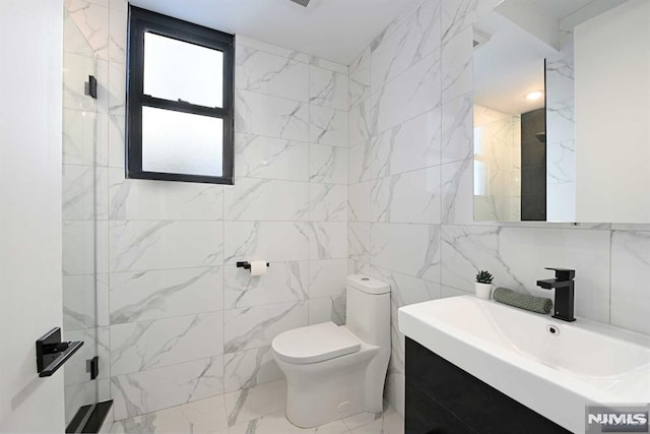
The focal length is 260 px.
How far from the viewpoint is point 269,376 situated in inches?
79.0

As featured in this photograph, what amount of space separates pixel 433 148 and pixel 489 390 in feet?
3.84

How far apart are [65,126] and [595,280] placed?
7.42 ft

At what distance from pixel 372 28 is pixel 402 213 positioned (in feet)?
4.31

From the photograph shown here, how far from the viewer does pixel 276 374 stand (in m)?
2.03

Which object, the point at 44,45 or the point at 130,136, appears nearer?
the point at 44,45

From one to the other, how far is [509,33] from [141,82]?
2071 millimetres

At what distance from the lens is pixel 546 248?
3.31ft

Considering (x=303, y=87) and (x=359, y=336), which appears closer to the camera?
(x=359, y=336)

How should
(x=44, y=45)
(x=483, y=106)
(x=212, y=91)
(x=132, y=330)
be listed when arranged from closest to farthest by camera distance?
(x=44, y=45)
(x=483, y=106)
(x=132, y=330)
(x=212, y=91)

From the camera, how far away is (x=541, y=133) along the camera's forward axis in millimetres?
1020

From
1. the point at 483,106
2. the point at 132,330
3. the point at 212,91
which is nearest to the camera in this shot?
the point at 483,106

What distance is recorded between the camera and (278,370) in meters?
2.04

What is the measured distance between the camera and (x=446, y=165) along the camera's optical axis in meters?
1.40

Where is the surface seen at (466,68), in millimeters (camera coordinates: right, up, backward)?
(694, 726, -1291)

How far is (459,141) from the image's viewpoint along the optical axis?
1.32m

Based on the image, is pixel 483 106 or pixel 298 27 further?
pixel 298 27

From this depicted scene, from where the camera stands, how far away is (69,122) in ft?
4.32

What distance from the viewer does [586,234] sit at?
90 cm

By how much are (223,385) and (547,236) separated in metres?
2.11

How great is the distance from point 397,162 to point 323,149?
0.72 m

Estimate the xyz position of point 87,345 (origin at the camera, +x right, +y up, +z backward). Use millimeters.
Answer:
(-1331, -718, -1479)

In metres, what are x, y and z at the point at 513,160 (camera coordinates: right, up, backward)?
(0.80, 0.24, -1.12)
